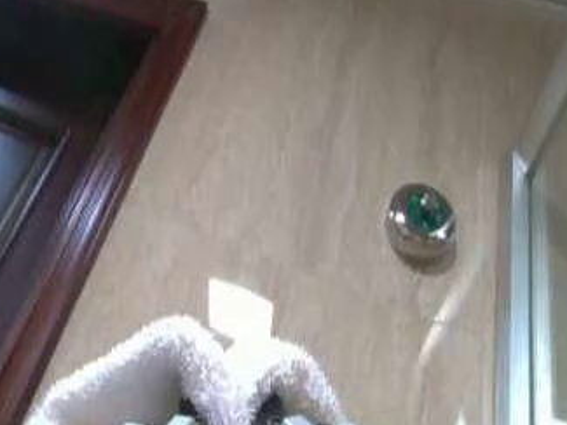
farther one between the spot at pixel (21, 288) and the spot at pixel (368, 20): spot at pixel (368, 20)
closer to camera (the spot at pixel (180, 199) vs the spot at pixel (382, 16)): spot at pixel (180, 199)
the spot at pixel (121, 185) distance to camera (centimeters): 78.7
